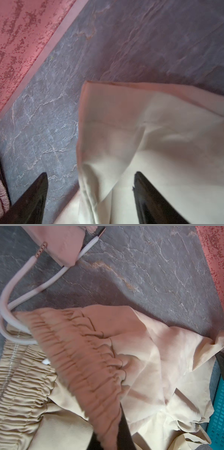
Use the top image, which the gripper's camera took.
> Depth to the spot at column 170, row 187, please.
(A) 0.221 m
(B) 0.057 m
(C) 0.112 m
C
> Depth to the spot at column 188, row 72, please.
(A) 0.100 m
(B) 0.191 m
A
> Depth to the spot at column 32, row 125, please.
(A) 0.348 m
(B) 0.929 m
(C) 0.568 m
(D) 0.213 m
D
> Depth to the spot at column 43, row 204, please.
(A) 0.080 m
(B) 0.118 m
A
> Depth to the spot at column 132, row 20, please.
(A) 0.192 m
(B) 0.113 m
B
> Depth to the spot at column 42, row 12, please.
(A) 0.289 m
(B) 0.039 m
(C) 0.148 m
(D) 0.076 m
C
